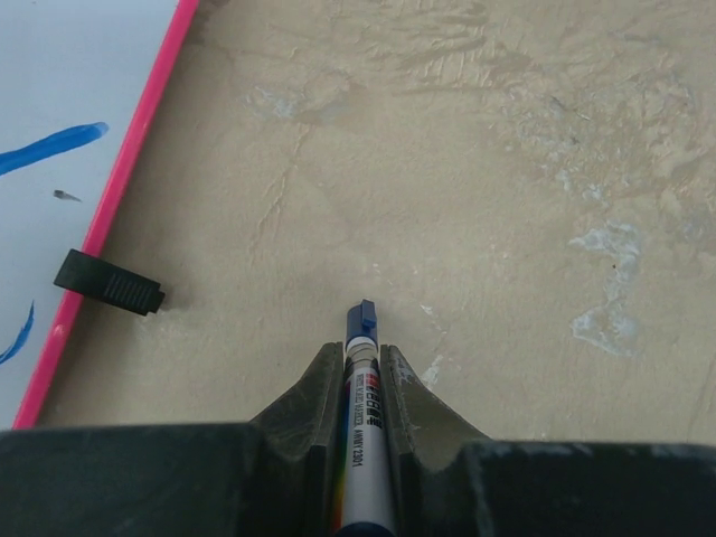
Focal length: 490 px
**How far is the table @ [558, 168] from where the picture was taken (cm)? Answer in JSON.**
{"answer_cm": 21.1}

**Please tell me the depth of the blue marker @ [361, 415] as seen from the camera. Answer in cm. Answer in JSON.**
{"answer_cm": 8.9}

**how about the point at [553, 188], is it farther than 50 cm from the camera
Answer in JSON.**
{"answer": false}

